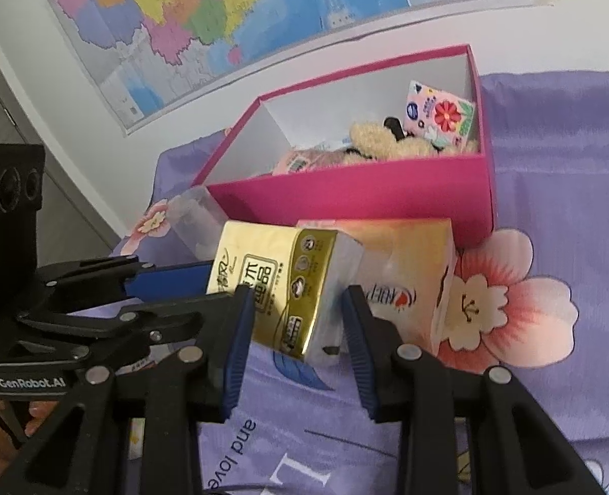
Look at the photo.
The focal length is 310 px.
1. How far off is the spot at (172, 21) from whoever took this picture? Round it.
About 39 centimeters
2. Is it the spot at (540, 276) or the spot at (205, 246) that's closer to the camera?
The spot at (540, 276)
3. Is the spot at (217, 57) set back farther from the camera than the spot at (124, 218)? True or false?
False
4. Let me know the depth of the spot at (344, 216). Round it.
About 25 centimeters
5. What's the depth to the spot at (156, 196)? Round it.
About 65 centimeters
